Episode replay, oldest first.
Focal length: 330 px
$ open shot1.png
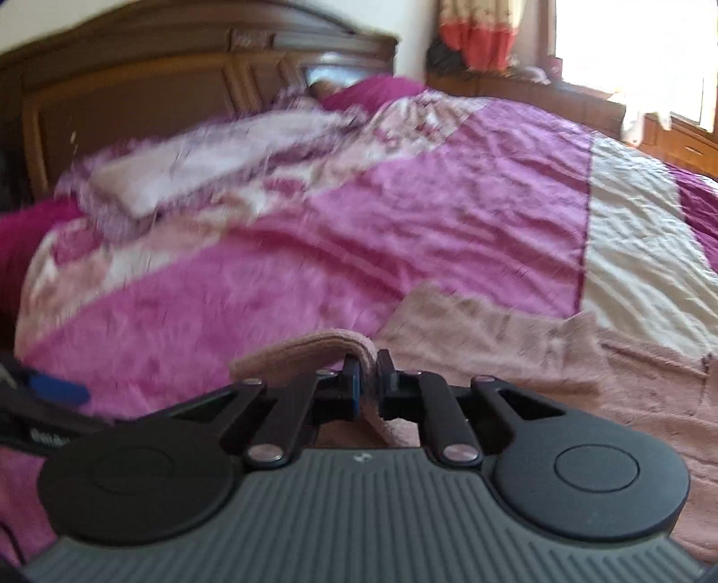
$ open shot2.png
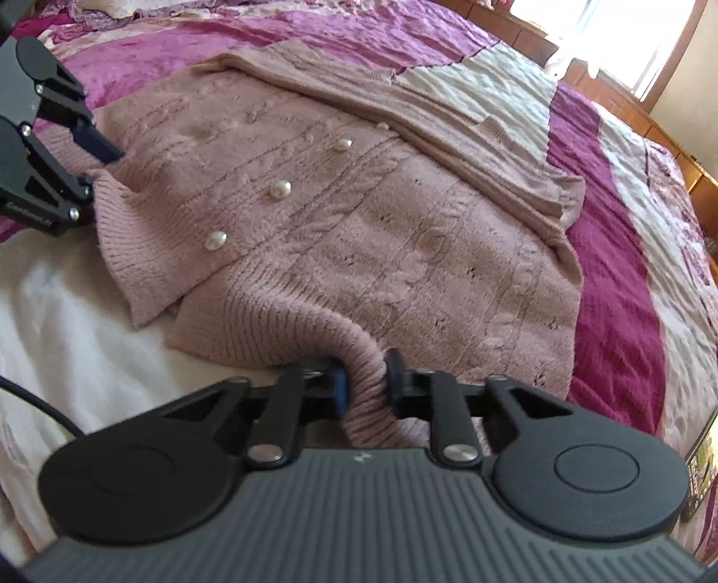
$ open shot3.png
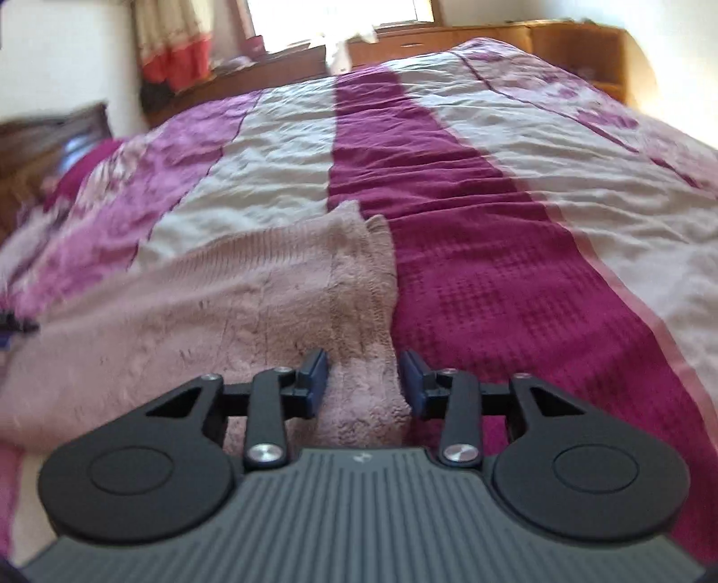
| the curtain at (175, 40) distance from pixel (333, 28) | 120.8 cm. |
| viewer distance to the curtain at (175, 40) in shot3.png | 171.1 cm. |
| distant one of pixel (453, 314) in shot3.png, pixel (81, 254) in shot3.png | Pixel (81, 254) in shot3.png. |
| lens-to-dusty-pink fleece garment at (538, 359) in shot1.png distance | 24.0 cm. |
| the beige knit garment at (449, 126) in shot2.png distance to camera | 35.0 cm. |
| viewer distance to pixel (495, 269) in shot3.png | 20.3 cm. |
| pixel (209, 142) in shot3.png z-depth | 82.6 cm. |
